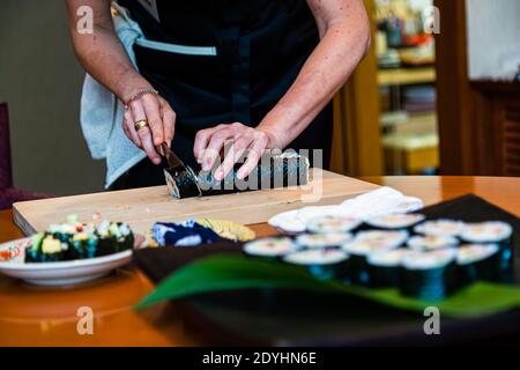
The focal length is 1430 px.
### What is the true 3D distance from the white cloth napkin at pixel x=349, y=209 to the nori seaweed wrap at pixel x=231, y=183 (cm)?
26

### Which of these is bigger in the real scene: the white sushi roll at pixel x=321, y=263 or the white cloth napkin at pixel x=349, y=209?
white cloth napkin

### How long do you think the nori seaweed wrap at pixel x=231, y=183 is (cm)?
18

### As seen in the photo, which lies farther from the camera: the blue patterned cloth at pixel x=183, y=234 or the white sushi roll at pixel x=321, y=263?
blue patterned cloth

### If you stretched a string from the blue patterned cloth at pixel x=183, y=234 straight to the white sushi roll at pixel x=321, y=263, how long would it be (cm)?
29

